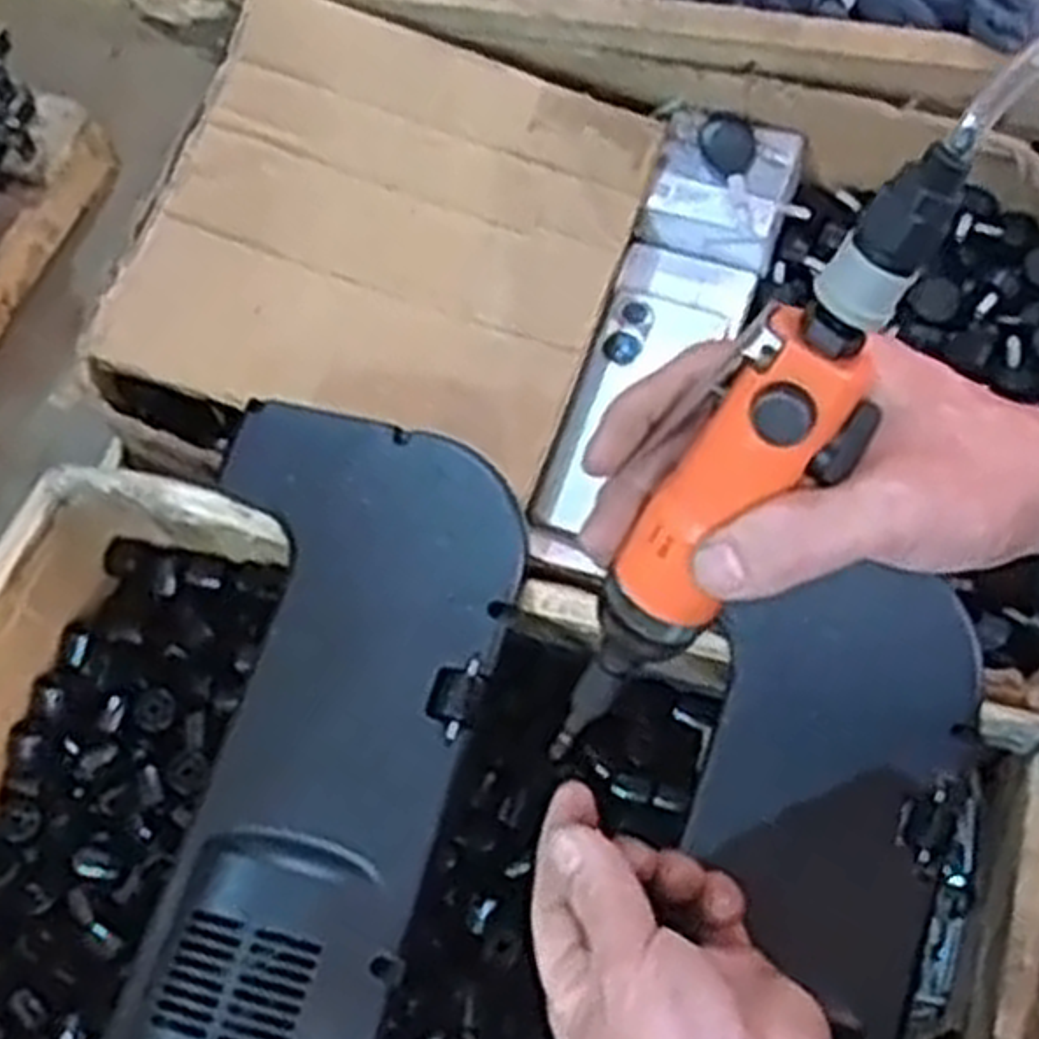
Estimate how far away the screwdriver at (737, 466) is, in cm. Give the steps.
Edge pixels: (930, 149), (568, 748)
Real span across the line of sight ≈ 23.1 cm
Apparent span = √((930 − 568)² + (748 − 149)²) = 700 px
Focal length ≈ 1390 px
Distance = focal length × real span / apparent span = 1390 × 23.1 / 700 = 45.9 cm
